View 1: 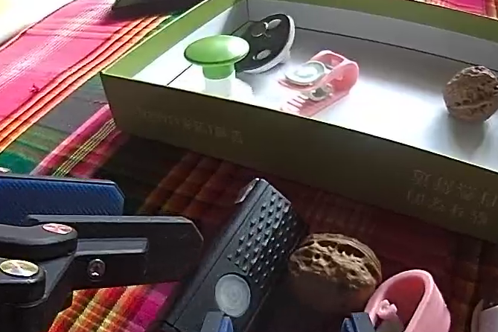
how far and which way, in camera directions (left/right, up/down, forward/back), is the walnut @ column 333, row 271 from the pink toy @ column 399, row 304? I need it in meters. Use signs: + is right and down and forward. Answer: (-0.021, -0.011, 0.001)
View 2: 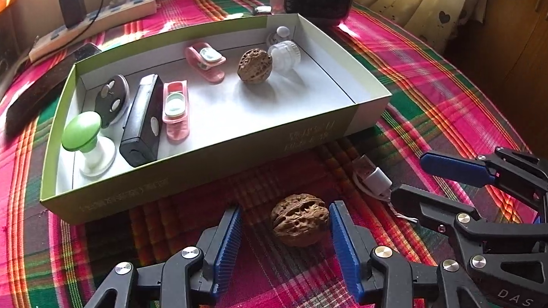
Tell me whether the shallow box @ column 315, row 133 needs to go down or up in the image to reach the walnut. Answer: up
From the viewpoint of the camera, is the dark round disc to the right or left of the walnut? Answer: left
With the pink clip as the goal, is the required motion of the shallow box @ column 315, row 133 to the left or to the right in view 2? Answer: left
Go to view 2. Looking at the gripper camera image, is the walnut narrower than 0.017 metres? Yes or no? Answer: No.
